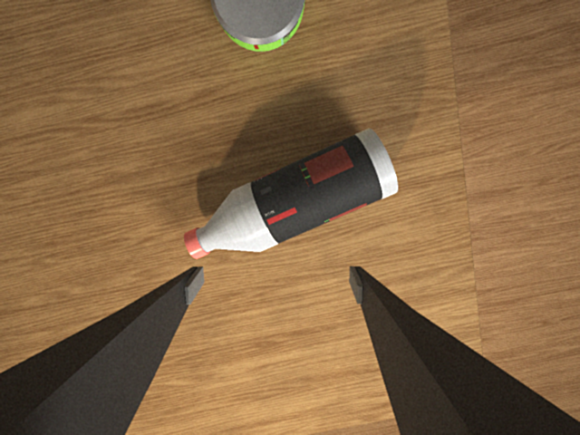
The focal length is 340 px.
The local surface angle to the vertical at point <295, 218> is 71°.
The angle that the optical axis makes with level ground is 76°.
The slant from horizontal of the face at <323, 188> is 7°.
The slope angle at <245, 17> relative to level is 0°.
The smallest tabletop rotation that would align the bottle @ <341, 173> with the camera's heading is 67°.
